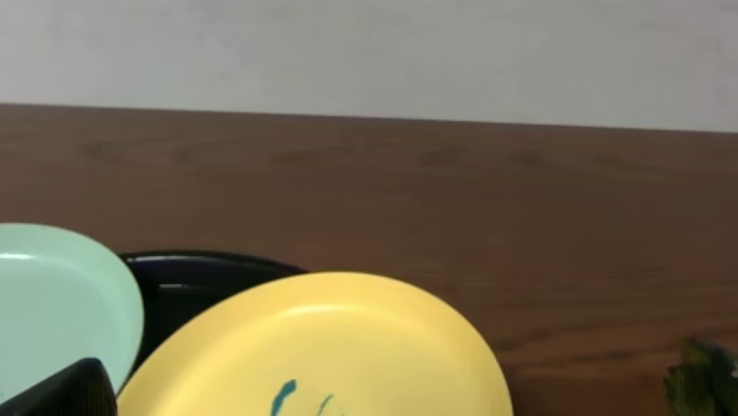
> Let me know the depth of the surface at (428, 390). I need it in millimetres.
278
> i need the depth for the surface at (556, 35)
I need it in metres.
0.551
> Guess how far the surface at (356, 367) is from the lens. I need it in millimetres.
294
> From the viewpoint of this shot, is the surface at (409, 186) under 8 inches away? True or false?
False
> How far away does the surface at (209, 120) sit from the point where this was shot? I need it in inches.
24.1
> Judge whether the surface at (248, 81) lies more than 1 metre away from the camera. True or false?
False
